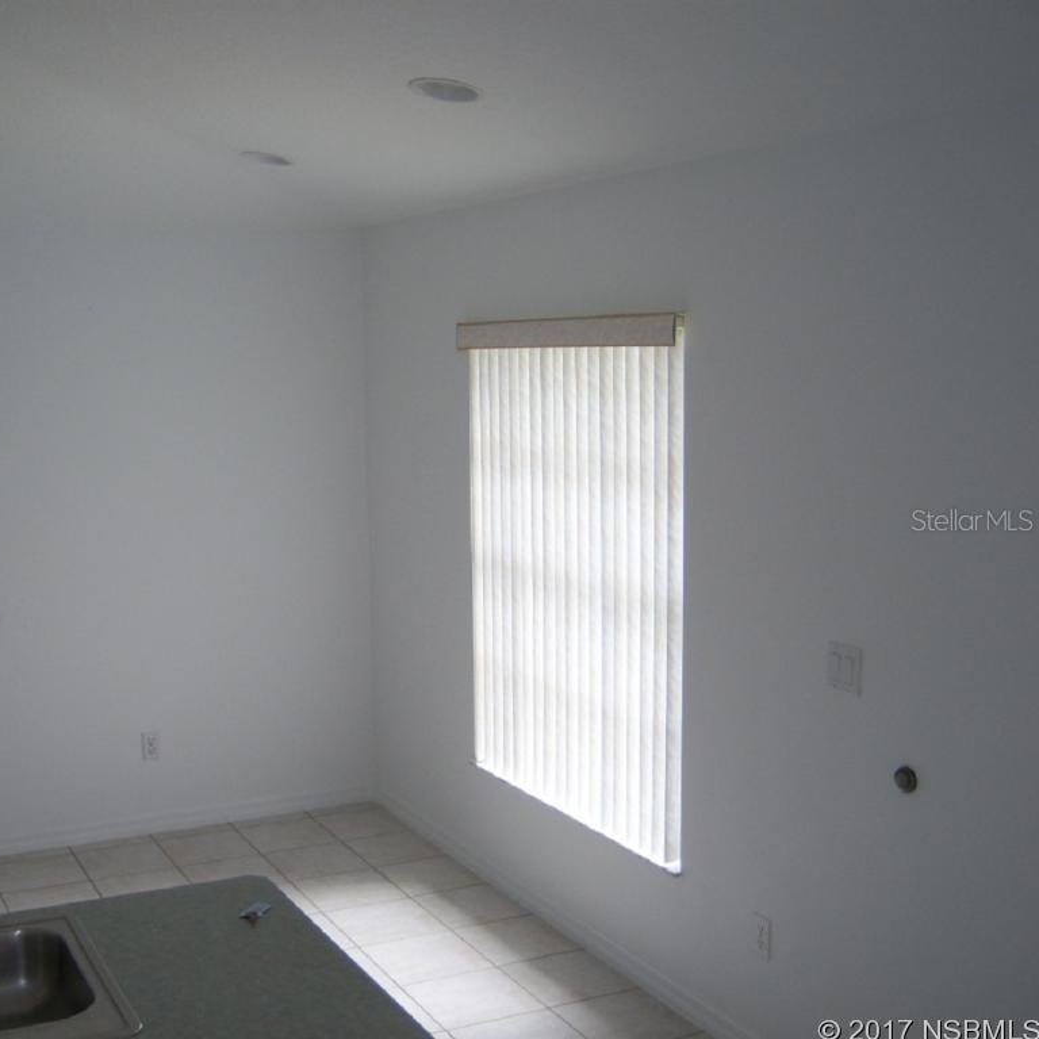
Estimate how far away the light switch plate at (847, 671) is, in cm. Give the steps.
Edge pixels: (844, 642), (844, 692)
True size ≈ 11.8 cm
Size in the image = 692 - 642 = 50 px
Focal length ≈ 1440 px
Distance = focal length · true size / size in the image = 1440 · 11.8 / 50 = 339.8 cm
